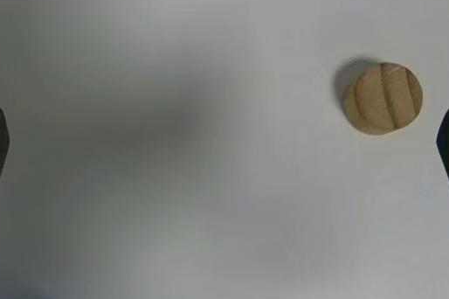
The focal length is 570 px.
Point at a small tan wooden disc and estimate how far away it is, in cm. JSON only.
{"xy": [383, 98], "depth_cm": 26.2}
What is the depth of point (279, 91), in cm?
28.8
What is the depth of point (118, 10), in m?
0.297
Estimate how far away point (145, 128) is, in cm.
28.9
